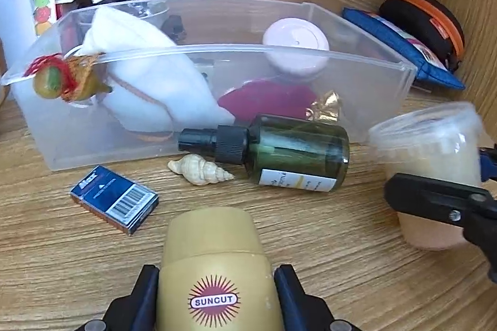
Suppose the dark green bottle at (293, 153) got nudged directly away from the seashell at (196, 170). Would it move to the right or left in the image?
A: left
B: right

B

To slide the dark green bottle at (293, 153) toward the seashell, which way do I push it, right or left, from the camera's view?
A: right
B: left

B

